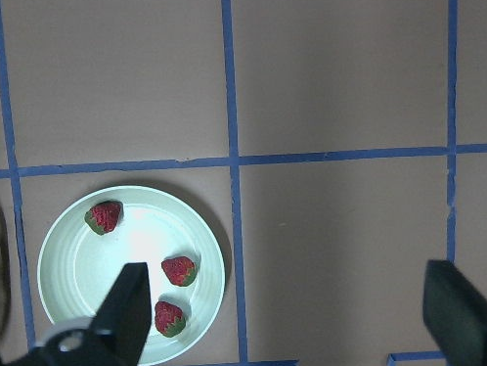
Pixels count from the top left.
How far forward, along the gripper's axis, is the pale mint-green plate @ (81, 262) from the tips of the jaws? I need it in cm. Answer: 31.7 cm
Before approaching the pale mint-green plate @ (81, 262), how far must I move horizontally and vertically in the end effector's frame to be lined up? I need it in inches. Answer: 8.2 in left, 5.5 in down
